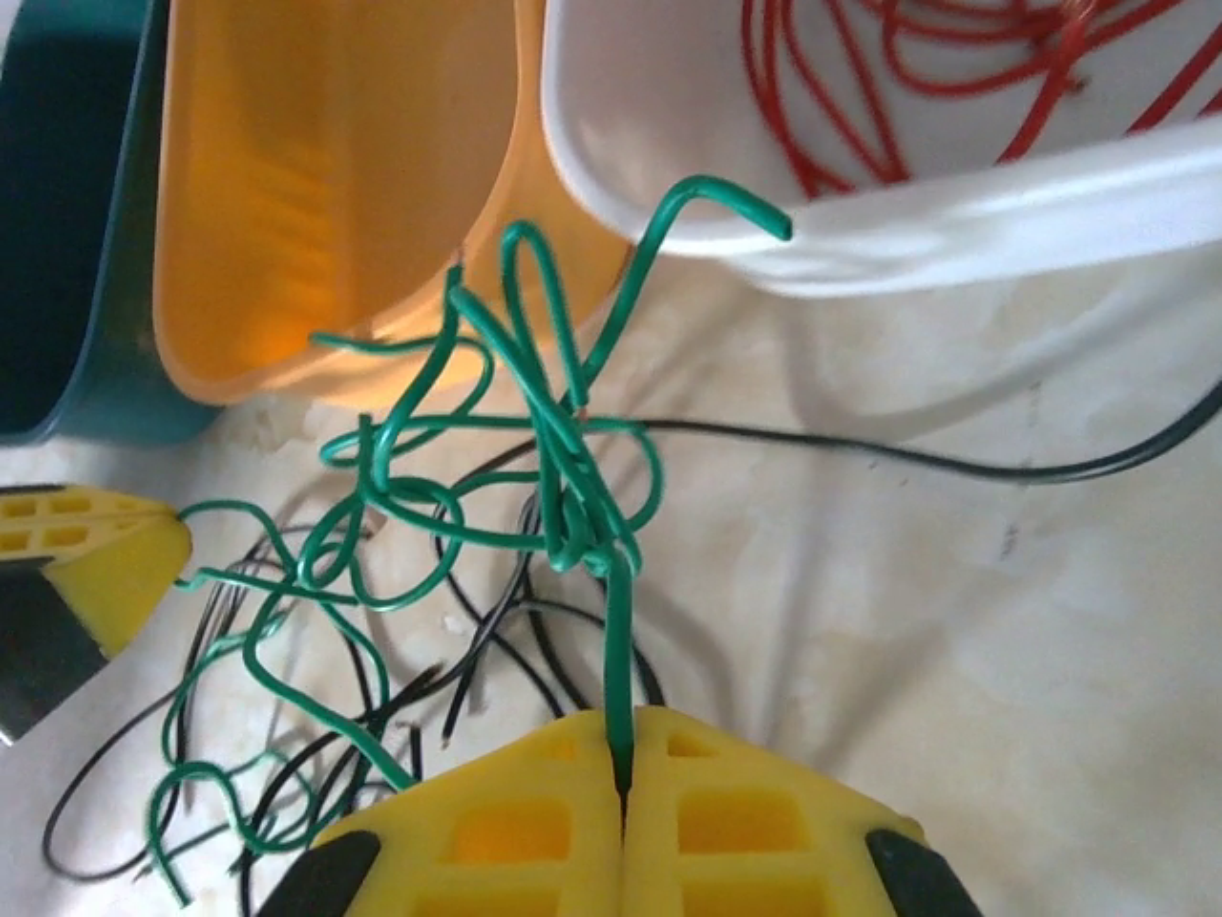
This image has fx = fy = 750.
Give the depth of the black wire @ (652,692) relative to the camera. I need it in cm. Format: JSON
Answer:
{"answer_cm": 19.8}
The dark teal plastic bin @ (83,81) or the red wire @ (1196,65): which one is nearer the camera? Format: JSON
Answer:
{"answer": "red wire"}
